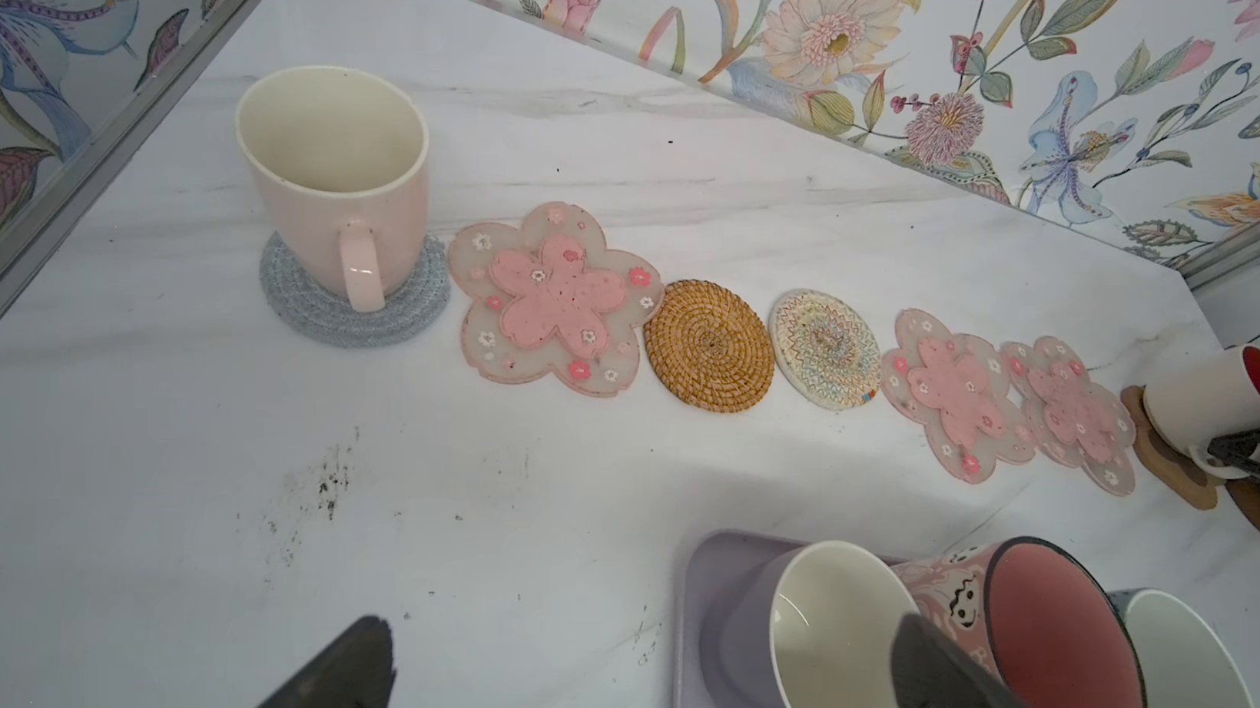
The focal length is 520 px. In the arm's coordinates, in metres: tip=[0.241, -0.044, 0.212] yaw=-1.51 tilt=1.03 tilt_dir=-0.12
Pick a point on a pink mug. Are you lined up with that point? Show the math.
Pink mug: pixel (1011, 598)
Going straight down, the gripper lands at: (517, 677)
Gap right in the image ≈ 0.240 m
Gap up in the image ≈ 0.031 m
Image right, in the arm's axes = (cos(yaw), sin(yaw)) = (cos(-1.51), sin(-1.51)) = (0.061, -0.998)
Image up, in the arm's axes = (-sin(yaw), cos(yaw)) = (0.998, 0.061)
Move = gap right · image right + gap up · image up = 0.240 · (0.061, -0.998) + 0.031 · (0.998, 0.061) = (0.046, -0.238) m
New position = tip + move = (0.241, -0.044) + (0.046, -0.238) = (0.287, -0.282) m
Length of the move = √(0.046² + (-0.238)²) = 0.242 m
Lined up (within 0.02 m)? 0.242 ≥ 0.02, so no
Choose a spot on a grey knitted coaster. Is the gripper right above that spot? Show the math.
Grey knitted coaster: pixel (319, 313)
Going straight down, the gripper lands at: (517, 677)
Gap right in the image ≈ -0.138 m
Gap up in the image ≈ 0.176 m
Image right, in the arm's axes = (cos(yaw), sin(yaw)) = (cos(-1.51), sin(-1.51)) = (0.061, -0.998)
Image up, in the arm's axes = (-sin(yaw), cos(yaw)) = (0.998, 0.061)
Move = gap right · image right + gap up · image up = -0.138 · (0.061, -0.998) + 0.176 · (0.998, 0.061) = (0.167, 0.148) m
New position = tip + move = (0.241, -0.044) + (0.167, 0.148) = (0.408, 0.104) m
Length of the move = √(0.167² + 0.148²) = 0.223 m
Lined up (within 0.02 m)? 0.223 ≥ 0.02, so no
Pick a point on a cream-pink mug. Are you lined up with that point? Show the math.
Cream-pink mug: pixel (329, 130)
Going straight down, the gripper lands at: (517, 677)
Gap right in the image ≈ -0.136 m
Gap up in the image ≈ 0.236 m
Image right, in the arm's axes = (cos(yaw), sin(yaw)) = (cos(-1.51), sin(-1.51)) = (0.061, -0.998)
Image up, in the arm's axes = (-sin(yaw), cos(yaw)) = (0.998, 0.061)
Move = gap right · image right + gap up · image up = -0.136 · (0.061, -0.998) + 0.236 · (0.998, 0.061) = (0.227, 0.150) m
New position = tip + move = (0.241, -0.044) + (0.227, 0.150) = (0.468, 0.106) m
Length of the move = √(0.227² + 0.150²) = 0.272 m
Lined up (within 0.02 m)? 0.272 ≥ 0.02, so no
